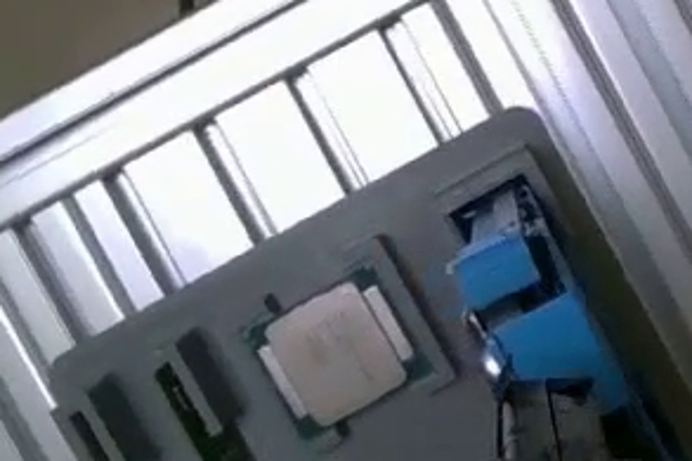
The square white-faced chip is at a depth of thirty-three centimetres.
Measured across, the square white-faced chip comes to four centimetres.
